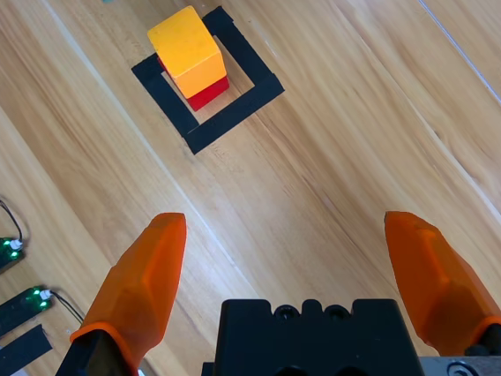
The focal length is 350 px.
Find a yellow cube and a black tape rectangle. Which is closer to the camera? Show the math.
Yellow cube: pixel (187, 49), depth ~ 23.8 cm
Black tape rectangle: pixel (26, 348), depth ~ 30.4 cm
Compare the depths: 23.8 < 30.4
Closer to the camera: yellow cube
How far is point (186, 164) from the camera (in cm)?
31.5
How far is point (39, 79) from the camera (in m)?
0.320
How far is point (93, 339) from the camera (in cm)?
8.1
